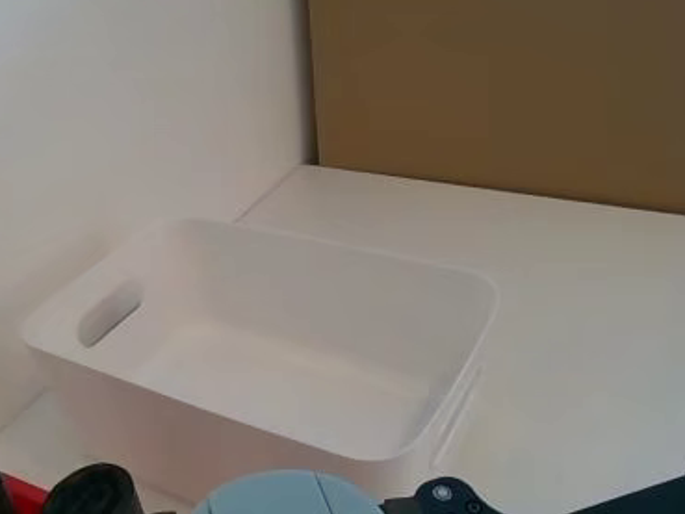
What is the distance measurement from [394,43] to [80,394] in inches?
21.80

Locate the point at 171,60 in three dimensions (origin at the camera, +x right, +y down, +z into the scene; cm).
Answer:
(-16.5, -18.9, 70.0)

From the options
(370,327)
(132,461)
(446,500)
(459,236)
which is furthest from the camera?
(459,236)

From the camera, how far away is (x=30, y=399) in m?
0.60

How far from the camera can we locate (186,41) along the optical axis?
0.72m

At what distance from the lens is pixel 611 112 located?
2.604ft

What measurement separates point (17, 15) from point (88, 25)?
0.07 m

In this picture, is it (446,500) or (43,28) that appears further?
(43,28)

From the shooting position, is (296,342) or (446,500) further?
(296,342)

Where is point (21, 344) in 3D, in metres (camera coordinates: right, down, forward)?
(-0.267, 0.072, 0.579)

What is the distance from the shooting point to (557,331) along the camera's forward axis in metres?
0.65

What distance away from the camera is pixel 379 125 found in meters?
0.91

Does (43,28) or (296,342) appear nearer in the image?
(43,28)

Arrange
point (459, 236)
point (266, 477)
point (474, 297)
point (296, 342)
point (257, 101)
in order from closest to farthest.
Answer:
point (266, 477)
point (474, 297)
point (296, 342)
point (459, 236)
point (257, 101)

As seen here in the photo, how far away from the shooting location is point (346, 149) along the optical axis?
0.94m

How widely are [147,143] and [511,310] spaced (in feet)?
1.22

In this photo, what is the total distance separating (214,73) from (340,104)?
199 millimetres

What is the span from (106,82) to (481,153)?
43.9cm

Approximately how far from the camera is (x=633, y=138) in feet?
2.61

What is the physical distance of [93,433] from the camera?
507mm

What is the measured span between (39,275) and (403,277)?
299 mm

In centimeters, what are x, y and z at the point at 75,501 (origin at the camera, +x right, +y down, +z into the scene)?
(-11.7, 10.7, 30.4)

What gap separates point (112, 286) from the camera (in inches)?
22.94
